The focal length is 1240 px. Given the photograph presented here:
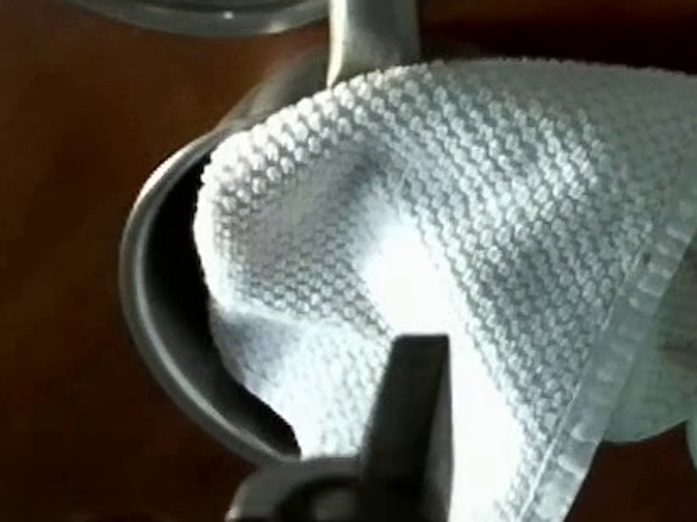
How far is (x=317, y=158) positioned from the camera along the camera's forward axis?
1.091 feet

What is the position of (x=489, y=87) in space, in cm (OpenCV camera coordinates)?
(3.6, -4.5, 31.8)

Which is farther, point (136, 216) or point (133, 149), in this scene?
point (133, 149)

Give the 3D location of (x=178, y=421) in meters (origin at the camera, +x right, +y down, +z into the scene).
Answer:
(-0.069, 0.067, 0.545)

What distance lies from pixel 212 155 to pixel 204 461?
0.750 ft

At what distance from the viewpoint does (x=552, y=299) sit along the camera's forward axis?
32.8 cm

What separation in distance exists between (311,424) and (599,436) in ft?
0.368

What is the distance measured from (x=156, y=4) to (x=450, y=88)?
14.3cm

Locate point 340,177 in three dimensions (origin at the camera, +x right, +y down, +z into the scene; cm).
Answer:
(-0.2, -2.3, 34.0)

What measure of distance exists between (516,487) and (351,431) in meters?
0.075

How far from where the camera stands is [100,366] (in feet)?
1.758

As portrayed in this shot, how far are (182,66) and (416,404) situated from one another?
0.321m

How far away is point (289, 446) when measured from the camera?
43.9cm

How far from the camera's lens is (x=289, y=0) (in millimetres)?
411

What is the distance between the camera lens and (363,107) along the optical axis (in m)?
0.323

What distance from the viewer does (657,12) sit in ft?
1.249

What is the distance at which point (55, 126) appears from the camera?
0.467m

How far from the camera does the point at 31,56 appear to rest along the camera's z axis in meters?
0.451

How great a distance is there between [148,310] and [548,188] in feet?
0.480
